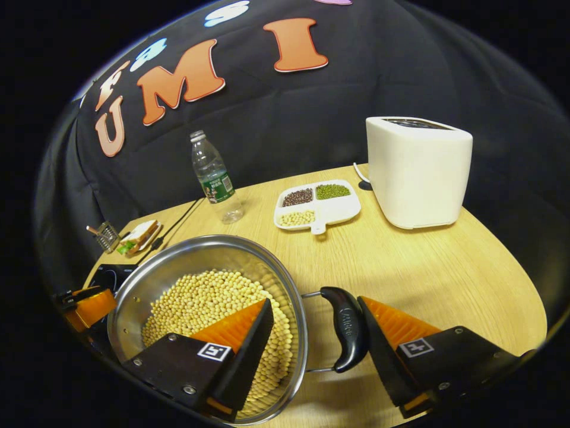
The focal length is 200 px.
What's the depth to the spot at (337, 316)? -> 4.1 inches
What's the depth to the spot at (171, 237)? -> 16.9 inches
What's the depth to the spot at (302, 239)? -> 11.4 inches
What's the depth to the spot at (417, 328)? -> 2.7 inches
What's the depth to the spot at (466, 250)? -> 6.0 inches
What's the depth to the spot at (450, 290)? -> 5.0 inches
